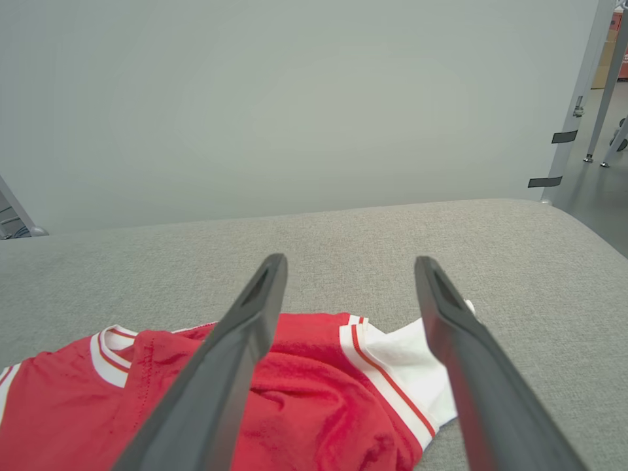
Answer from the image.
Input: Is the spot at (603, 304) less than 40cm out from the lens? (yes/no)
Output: yes
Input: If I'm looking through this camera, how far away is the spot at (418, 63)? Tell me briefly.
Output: About 53cm.
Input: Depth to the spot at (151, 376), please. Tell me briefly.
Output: It's roughly 25cm from the lens.
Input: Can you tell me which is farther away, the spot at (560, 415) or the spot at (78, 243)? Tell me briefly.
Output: The spot at (78, 243) is further away.
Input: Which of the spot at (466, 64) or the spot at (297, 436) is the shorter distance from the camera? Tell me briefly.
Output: The spot at (297, 436) is closer.
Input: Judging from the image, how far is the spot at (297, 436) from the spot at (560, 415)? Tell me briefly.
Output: 18cm
